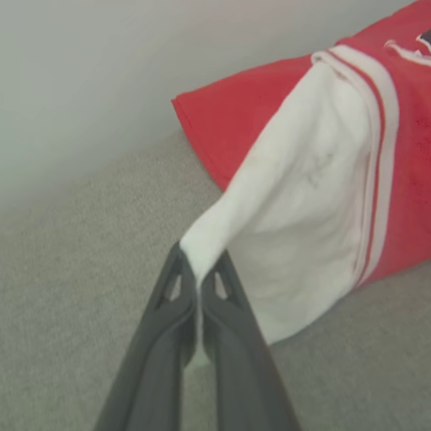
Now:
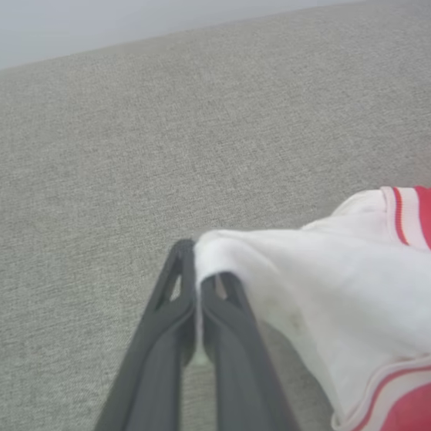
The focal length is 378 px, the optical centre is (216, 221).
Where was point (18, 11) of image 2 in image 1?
[15, 114]
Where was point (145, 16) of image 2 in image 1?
[166, 92]
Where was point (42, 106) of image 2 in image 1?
[95, 302]
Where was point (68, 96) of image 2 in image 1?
[128, 279]
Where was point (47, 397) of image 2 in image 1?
out of view
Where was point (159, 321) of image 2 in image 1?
on the gripper
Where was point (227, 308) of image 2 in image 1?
on the gripper
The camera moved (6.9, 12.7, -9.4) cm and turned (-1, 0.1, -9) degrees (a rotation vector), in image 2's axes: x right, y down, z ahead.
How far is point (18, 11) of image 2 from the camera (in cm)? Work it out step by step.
Match in image 1: (15, 114)
Lens distortion: too large to triangulate
Estimated depth ≈ 49.7 cm
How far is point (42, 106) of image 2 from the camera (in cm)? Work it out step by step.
Match in image 1: (95, 302)
Lens distortion: small
With the camera's turn undone = (95, 302) rotated by (1, -0.1, 9) degrees = (84, 275)
Disparity in y = 275 - 106 = 169 px
Pixels from centre = 275 - 221 = 54 px
Depth = (focal length · move down - pixels from centre · move ahead) / disparity = (378 · 12.7 - 54 · (-9.4)) / 169 = (4800.6 - (-507.6)) / 169 = 5308.2 / 169 = 31.4 cm
